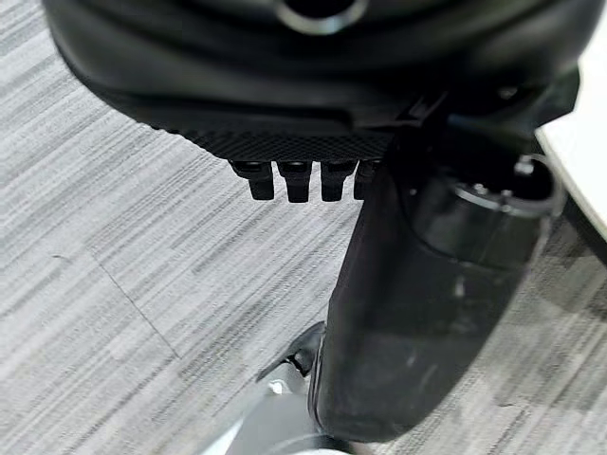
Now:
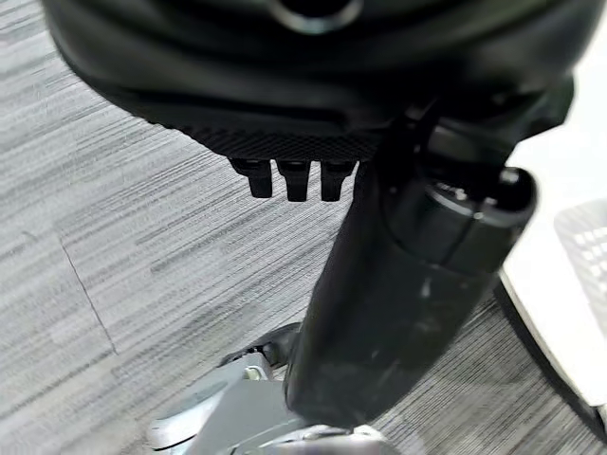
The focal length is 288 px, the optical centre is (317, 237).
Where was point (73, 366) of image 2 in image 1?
[139, 377]
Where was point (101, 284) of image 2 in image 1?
[147, 294]
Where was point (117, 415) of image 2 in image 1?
[193, 415]
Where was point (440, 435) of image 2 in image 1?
[504, 378]
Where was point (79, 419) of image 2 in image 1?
[157, 425]
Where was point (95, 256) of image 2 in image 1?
[134, 267]
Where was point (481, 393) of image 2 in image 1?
[536, 332]
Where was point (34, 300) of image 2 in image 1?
[84, 321]
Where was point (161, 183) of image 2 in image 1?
[182, 183]
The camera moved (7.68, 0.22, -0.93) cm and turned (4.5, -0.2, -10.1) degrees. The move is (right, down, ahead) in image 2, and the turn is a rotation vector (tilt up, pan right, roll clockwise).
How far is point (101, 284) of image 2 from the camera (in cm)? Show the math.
Match in image 1: (147, 294)
Lens distortion: small
Without the rotation = (147, 294) rotated by (-4.5, 0.2, 10.1) degrees = (136, 286)
Shift in x = 136 − 101 = 35 px
Pixels from centre = 136 − 317 = -181 px
Depth = (focal length × move right − pixels from centre × move ahead) ÷ shift = (288 × 7.68 − (-181) × (-0.93)) ÷ 35 = (2211.84 − 168.33) ÷ 35 = 2043.51 ÷ 35 = 58.4 cm
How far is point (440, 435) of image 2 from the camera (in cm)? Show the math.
Match in image 1: (504, 378)
Lens distortion: small
Without the rotation = (504, 378) rotated by (-4.5, 0.2, 10.1) degrees = (483, 440)
Shift in x = 483 − 440 = 43 px
Pixels from centre = 483 − 317 = 166 px
Depth = (focal length × move right − pixels from centre × move ahead) ÷ shift = (288 × 7.68 − 166 × (-0.93)) ÷ 43 = (2211.84 − (-154.38)) ÷ 43 = 2366.22 ÷ 43 = 55.0 cm
